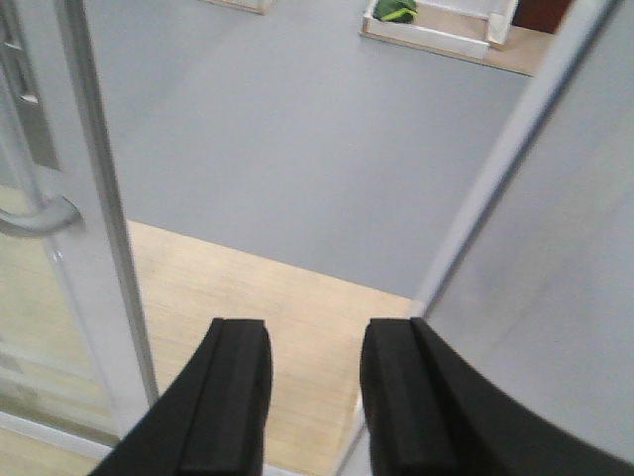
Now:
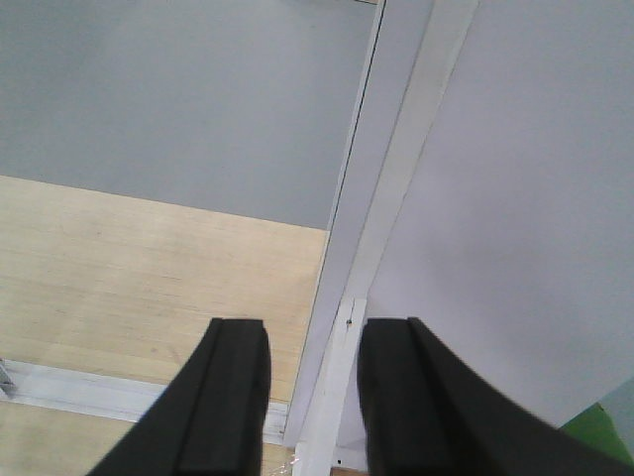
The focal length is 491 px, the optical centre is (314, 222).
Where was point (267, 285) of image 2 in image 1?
[315, 344]
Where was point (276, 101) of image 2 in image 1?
[339, 148]
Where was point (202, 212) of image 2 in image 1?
[256, 258]
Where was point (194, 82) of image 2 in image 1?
[260, 123]
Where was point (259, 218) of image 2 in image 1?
[311, 269]
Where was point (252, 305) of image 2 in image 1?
[297, 365]
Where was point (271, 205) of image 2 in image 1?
[326, 257]
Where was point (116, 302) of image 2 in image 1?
[161, 347]
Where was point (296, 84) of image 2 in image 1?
[361, 132]
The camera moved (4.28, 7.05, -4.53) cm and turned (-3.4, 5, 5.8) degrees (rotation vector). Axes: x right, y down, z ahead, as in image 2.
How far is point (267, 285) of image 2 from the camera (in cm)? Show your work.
Match in image 1: (315, 344)
Lens distortion: small
Corrected for the turn = (315, 344) rotated by (3.4, -5, -5.8) degrees = (283, 315)
Disparity in y = 315 - 285 = 30 px
Pixels from centre = 315 - 222 = 93 px
Depth = (focal length · move down - pixels from centre · move ahead) / disparity = (491 · 7.05 - 93 · (-4.53)) / 30 = (3461.55 - (-421.29)) / 30 = 3882.84 / 30 = 129.4 cm
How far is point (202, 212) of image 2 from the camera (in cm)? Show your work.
Match in image 1: (256, 258)
Lens distortion: small
Corrected for the turn = (256, 258) rotated by (3.4, -5, -5.8) degrees = (215, 237)
Disparity in y = 237 - 212 = 25 px
Pixels from centre = 237 - 222 = 15 px
Depth = (focal length · move down - pixels from centre · move ahead) / disparity = (491 · 7.05 - 15 · (-4.53)) / 25 = (3461.55 - (-67.95)) / 25 = 3529.5 / 25 = 141.2 cm
